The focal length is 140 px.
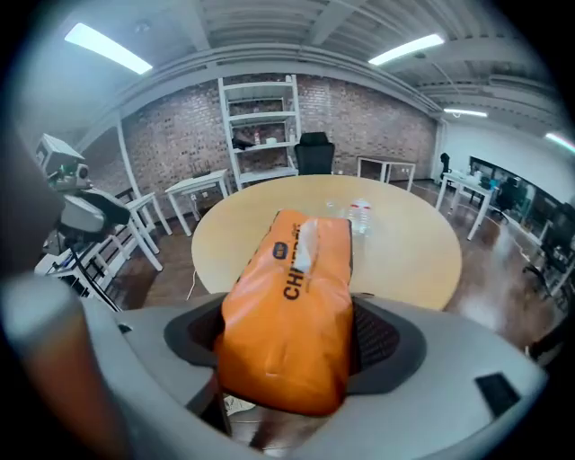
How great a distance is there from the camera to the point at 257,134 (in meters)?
1.620

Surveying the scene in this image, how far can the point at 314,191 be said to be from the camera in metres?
0.640

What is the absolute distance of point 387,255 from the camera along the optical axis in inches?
9.92

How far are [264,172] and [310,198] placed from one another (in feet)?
5.764

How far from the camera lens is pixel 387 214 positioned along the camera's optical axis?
39.8 centimetres

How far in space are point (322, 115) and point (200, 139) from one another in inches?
88.57

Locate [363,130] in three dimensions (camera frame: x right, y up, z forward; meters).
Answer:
(1.644, 2.093, 2.422)

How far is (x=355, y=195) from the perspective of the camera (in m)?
0.561

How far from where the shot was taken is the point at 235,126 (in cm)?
189.2

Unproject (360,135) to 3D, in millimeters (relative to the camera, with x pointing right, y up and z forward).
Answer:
(1580, 1987, 2465)

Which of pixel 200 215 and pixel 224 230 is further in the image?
pixel 200 215

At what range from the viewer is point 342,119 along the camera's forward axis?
2235 millimetres

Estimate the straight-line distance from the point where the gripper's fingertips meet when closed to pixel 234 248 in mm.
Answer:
251

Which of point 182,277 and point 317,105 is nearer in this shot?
point 182,277

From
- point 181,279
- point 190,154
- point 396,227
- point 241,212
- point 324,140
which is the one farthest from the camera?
point 190,154

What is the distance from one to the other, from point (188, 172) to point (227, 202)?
7.464 feet

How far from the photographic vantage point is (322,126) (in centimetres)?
223.2

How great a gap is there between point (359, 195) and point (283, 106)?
2.387 m

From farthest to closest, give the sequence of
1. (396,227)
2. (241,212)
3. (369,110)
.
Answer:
(369,110)
(241,212)
(396,227)

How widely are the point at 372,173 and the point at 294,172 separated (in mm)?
2349

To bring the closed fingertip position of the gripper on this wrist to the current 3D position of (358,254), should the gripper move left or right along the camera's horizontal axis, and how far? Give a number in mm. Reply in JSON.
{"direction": "right", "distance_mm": 156}

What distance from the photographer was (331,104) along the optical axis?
2046 mm

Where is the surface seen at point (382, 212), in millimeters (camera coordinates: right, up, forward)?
(319, 43, 411)

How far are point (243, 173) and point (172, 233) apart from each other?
5.470 ft

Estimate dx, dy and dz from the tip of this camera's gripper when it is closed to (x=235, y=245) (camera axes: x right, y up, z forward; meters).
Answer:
(-0.130, 0.000, 0.225)

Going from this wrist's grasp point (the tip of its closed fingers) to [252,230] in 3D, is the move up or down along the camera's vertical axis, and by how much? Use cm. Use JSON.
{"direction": "up", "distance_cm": 3.7}
